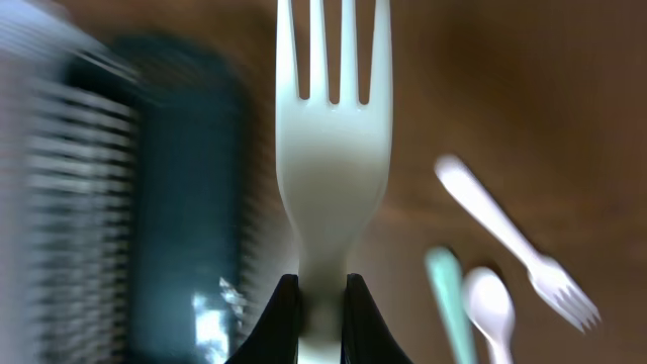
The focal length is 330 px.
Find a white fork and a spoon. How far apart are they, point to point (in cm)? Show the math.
White fork: at (558, 289), depth ≈ 26.3 cm
Spoon: at (488, 306), depth ≈ 26.5 cm
Offset across the image ≈ 5.7 cm
Depth offset = 26.5 - 26.3 = 0.2 cm
Total distance = √(offset across the image² + depth offset²) = √(5.7² + 0.2²) = 5.7 cm
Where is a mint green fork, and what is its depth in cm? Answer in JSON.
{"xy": [443, 272], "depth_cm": 27.0}
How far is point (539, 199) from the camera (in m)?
0.263
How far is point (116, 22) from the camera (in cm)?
29.1
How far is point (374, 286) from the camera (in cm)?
27.7
